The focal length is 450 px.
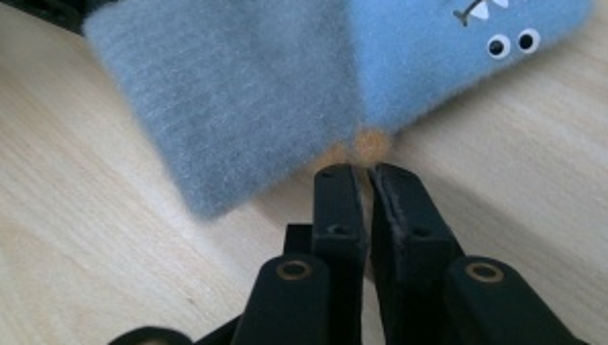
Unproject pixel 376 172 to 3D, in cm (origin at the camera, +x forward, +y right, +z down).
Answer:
(9.6, 1.6, 0.0)

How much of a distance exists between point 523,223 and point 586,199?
1.6cm

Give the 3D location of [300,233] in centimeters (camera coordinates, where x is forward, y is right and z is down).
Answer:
(8.5, -0.1, 1.2)

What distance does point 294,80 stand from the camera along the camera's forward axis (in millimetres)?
106

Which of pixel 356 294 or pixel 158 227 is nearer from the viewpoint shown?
pixel 356 294

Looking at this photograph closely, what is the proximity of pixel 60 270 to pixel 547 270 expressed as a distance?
13.3cm

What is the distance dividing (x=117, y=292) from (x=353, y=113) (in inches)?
3.30

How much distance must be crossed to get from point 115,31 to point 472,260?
9.1cm

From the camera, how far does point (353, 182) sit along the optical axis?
90 mm

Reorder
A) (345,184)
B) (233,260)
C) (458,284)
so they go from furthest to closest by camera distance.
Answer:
(233,260), (345,184), (458,284)

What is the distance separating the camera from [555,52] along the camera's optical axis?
111 mm

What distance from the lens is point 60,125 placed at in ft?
0.47

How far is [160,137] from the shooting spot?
0.328 ft

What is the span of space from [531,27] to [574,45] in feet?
0.05

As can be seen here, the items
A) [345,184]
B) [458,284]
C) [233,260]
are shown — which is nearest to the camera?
[458,284]

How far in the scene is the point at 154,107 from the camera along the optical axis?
0.10 metres

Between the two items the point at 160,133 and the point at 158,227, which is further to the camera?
the point at 158,227

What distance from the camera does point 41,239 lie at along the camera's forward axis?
13.7cm

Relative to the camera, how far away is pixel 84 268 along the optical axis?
0.13 metres

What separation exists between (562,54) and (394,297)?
0.266ft

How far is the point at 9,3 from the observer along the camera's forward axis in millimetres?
129

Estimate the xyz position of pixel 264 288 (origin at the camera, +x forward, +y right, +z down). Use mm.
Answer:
(64, -6, 17)

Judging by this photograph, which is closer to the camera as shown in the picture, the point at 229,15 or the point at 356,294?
the point at 356,294
